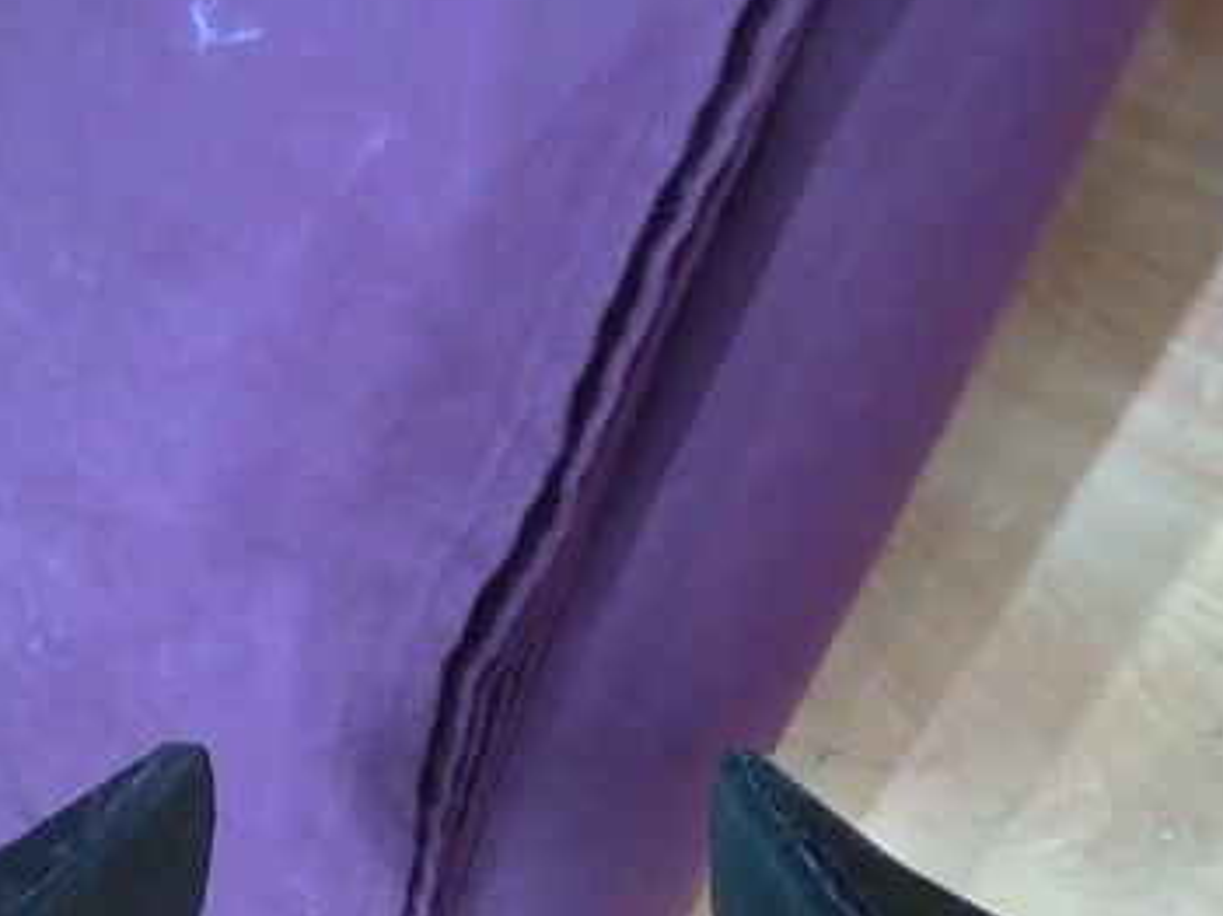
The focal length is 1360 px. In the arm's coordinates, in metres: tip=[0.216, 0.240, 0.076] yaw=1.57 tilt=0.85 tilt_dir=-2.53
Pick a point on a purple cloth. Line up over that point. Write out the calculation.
Purple cloth: at (239, 159)
Going straight down, the gripper lands at: (478, 774)
Error right in the image ≈ -0.036 m
Error up in the image ≈ 0.069 m
Image right, in the arm's axes = (cos(yaw), sin(yaw)) = (cos(1.57), sin(1.57)) = (0.001, 1.000)
Image up, in the arm's axes = (-sin(yaw), cos(yaw)) = (-1.000, 0.001)
Move = error right × image right + error up × image up = -0.036 × (0.001, 1.000) + 0.069 × (-1.000, 0.001) = (-0.069, -0.036) m
New position = tip + move = (0.216, 0.240) + (-0.069, -0.036) = (0.147, 0.204) m
Distance to move = √((-0.069)² + (-0.036)²) = 0.078 m
Lined up before moving (within 0.02 m)? 0.078 ≥ 0.02, so no
